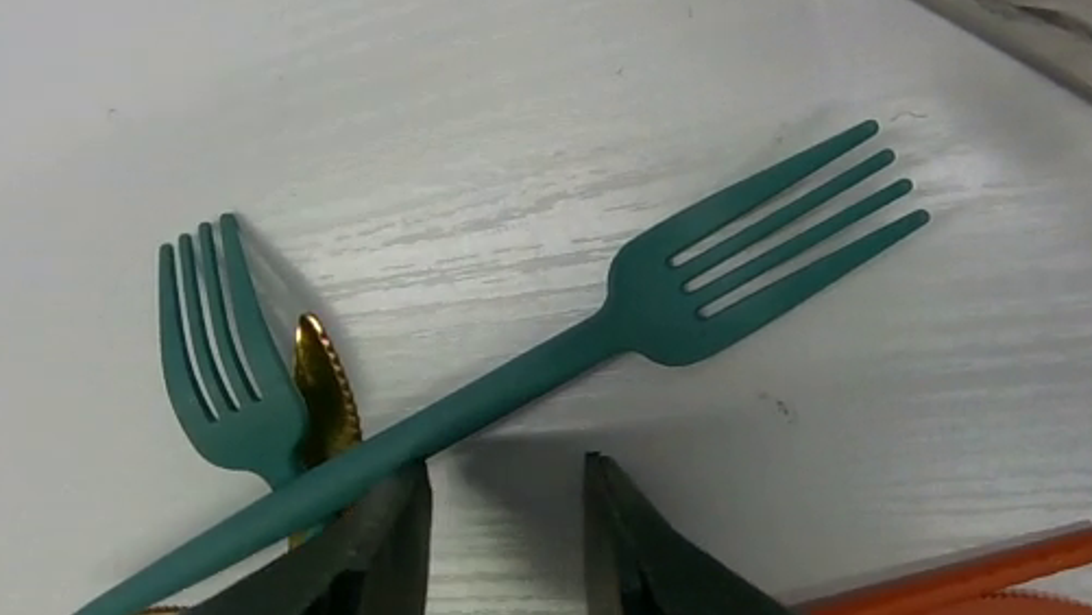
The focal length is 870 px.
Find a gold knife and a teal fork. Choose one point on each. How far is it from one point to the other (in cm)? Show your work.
Gold knife: at (325, 384), depth: about 16.1 cm
Teal fork: at (772, 243), depth: about 13.7 cm
Offset across the image: about 8.0 cm
Depth offset = 16.1 - 13.7 = 2.4 cm
Total distance = sqrt(offset across the image^2 + depth offset^2) = sqrt(8.0^2 + 2.4^2) = 8.4 cm
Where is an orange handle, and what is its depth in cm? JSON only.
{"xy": [925, 583], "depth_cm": 13.7}
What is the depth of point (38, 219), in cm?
17.9
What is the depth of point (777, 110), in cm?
13.4
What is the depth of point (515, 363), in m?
0.15
